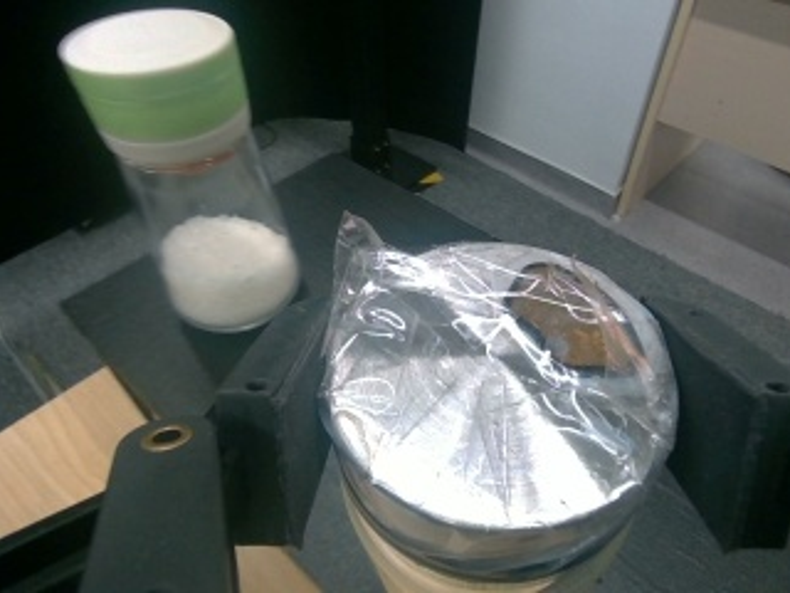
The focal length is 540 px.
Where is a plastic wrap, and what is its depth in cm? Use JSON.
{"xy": [502, 396], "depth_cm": 8.1}
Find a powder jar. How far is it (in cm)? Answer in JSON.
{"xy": [151, 63], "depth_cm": 18.0}
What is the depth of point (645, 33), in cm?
139.9
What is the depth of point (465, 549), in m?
0.07
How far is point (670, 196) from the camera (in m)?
1.88
